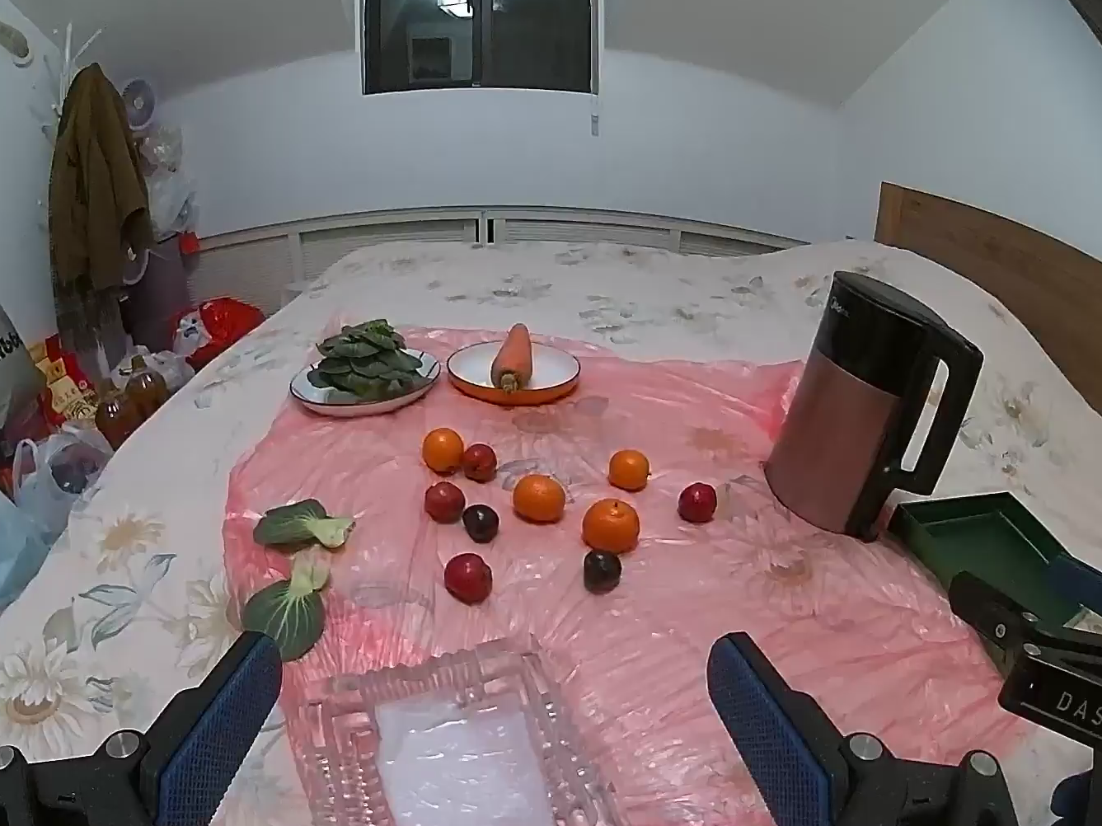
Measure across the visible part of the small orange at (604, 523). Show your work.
Actual size ≈ 4.4 cm
Endpoints: (583, 520), (639, 530)
Apparent size = √((639 − 583)² + (530 − 520)²) = 57 px
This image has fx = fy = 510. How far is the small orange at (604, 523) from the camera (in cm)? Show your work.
Depth = focal length × actual size / apparent size = 510 × 4.4 / 57 = 39.4 cm
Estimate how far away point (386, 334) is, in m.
0.564
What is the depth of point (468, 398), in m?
0.591
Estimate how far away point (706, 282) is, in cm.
115.0
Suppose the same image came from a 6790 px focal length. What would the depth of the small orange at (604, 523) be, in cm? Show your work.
Depth = focal length × actual size / apparent size = 6790 × 4.4 / 57 = 524.1 cm
